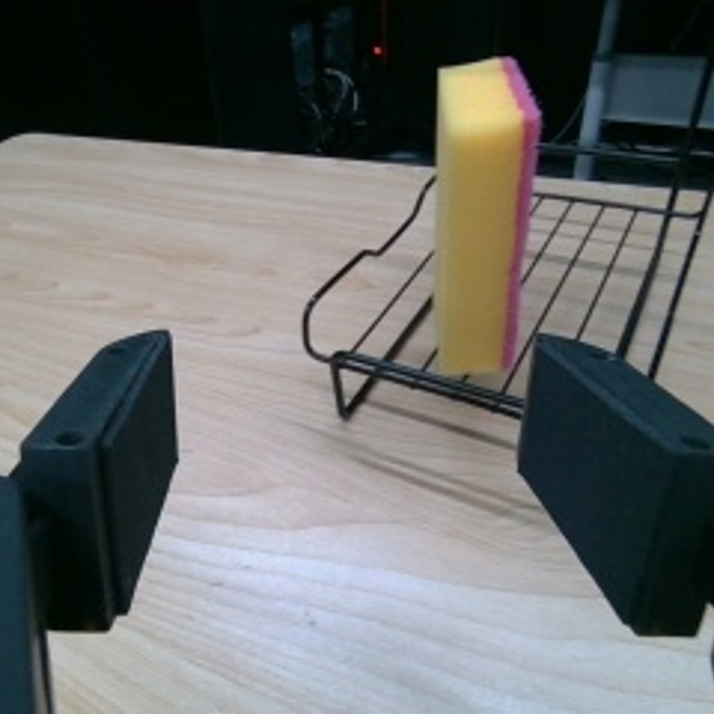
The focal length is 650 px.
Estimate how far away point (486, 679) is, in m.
0.214
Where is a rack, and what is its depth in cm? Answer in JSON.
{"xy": [611, 248], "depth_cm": 39.7}
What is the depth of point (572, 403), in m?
0.088
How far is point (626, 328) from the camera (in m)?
0.332
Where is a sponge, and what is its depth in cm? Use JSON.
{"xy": [489, 111], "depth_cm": 21.7}
